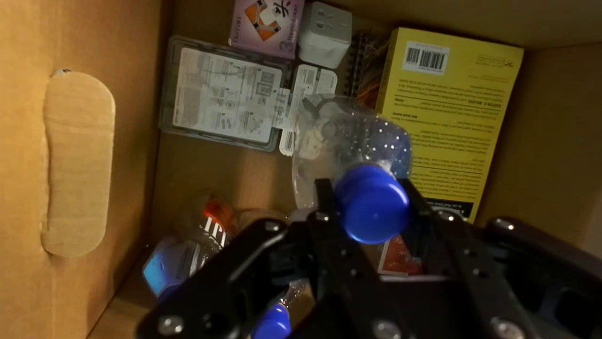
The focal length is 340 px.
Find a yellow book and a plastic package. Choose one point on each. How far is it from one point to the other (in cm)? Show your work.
Yellow book: at (450, 73), depth ≈ 36.0 cm
Plastic package: at (224, 84), depth ≈ 35.1 cm
Offset across the image ≈ 23.4 cm
Depth offset = 36.0 − 35.1 = 0.9 cm
Distance = √(offset across the image² + depth offset²) = √(23.4² + 0.9²) = 23.4 cm
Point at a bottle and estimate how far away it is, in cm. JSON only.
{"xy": [352, 145], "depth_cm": 18.0}
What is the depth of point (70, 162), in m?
0.183
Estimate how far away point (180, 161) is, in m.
0.390
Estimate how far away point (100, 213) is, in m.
0.198
